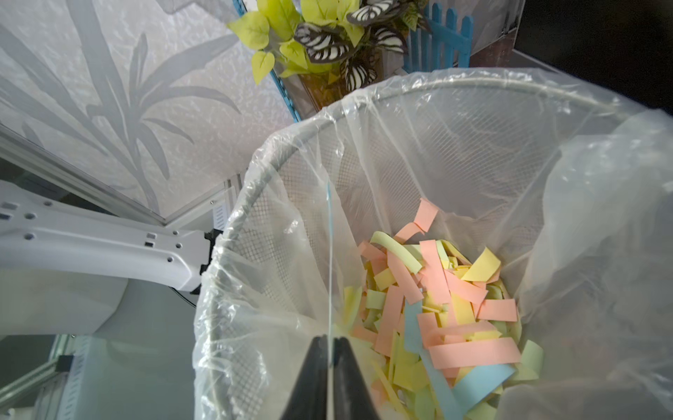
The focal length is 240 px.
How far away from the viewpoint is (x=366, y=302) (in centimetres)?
28.1

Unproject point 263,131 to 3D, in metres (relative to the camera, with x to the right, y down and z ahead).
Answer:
(-0.158, -0.182, 0.574)

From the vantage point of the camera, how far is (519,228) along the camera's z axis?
0.643ft

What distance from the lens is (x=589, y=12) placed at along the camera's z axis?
0.627 feet

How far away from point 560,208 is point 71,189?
2.444 feet

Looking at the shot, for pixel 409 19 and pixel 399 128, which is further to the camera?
pixel 409 19

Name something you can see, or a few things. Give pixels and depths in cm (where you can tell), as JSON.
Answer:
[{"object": "lined waste bin", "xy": [455, 85], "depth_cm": 15.7}, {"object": "thin blue sticky note", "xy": [331, 255]}]

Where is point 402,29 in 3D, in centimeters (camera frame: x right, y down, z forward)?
(9.5, -21.9, 30.4)

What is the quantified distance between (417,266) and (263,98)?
45.2 centimetres

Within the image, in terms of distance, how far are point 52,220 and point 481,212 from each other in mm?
402

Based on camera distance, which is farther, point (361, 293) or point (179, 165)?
point (179, 165)

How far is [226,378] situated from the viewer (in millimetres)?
118

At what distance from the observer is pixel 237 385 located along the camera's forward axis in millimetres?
118

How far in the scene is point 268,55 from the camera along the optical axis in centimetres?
32.6

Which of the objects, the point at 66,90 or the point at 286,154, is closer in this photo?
the point at 286,154

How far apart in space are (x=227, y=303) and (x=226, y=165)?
531mm

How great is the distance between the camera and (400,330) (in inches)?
10.60

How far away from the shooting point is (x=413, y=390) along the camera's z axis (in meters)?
0.240
